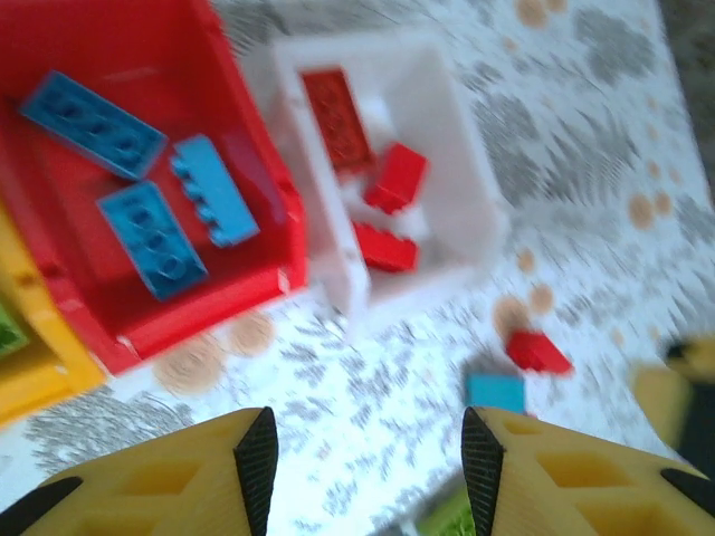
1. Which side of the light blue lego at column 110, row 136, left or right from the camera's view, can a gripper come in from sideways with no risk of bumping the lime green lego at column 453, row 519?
left
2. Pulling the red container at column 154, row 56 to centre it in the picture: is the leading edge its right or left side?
right
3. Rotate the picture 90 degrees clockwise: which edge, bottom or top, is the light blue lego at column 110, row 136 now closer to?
top
